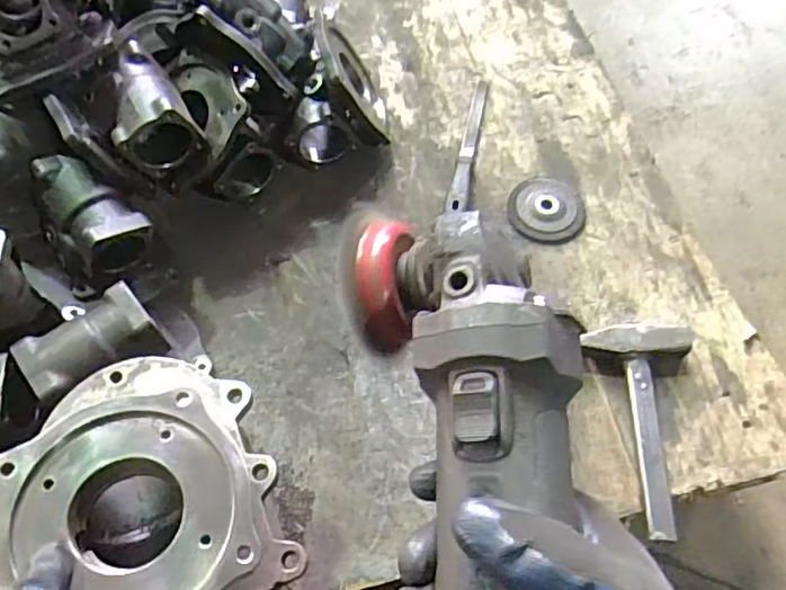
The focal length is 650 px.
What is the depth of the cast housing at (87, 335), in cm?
65.4
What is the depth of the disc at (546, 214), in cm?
81.4
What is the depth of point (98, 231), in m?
0.664
